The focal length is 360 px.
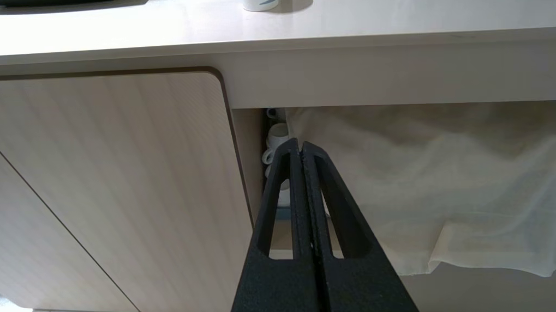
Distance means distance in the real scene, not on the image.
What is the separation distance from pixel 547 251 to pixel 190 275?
2.566 feet

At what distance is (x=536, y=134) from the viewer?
687 millimetres

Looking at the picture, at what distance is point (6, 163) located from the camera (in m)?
0.617

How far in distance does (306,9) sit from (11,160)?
1.837 ft

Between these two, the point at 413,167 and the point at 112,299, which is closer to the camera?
the point at 413,167

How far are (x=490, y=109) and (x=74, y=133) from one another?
2.558ft

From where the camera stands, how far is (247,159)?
64.4cm

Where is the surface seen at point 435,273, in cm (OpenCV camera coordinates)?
(36.1, 27.2, 81.9)

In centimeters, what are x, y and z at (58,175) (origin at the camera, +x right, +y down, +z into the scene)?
(-39.6, 3.5, 62.9)

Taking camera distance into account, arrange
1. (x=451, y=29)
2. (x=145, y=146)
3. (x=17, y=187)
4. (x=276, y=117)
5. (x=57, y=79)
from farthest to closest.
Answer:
(x=276, y=117)
(x=17, y=187)
(x=145, y=146)
(x=57, y=79)
(x=451, y=29)

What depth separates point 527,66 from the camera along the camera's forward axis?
0.447 m

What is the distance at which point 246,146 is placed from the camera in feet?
2.076

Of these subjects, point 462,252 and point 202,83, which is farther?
point 462,252

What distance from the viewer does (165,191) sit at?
64.1 centimetres

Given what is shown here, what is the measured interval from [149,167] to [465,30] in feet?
1.634

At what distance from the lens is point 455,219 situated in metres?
0.766

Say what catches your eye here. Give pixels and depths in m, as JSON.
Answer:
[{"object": "white cloth", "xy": [454, 185], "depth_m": 0.728}, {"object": "cabinet door", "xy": [100, 185], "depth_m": 0.640}]

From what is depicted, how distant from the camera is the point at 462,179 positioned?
0.719 m
